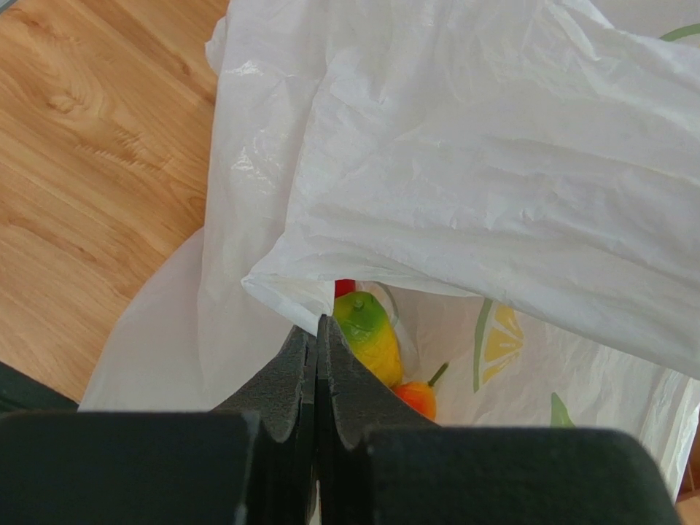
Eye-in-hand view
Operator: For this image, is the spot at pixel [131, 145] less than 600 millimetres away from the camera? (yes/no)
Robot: Yes.
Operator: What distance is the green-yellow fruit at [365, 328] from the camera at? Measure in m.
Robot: 0.334 metres.
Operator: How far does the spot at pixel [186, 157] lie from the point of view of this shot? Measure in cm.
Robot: 36.9 centimetres.
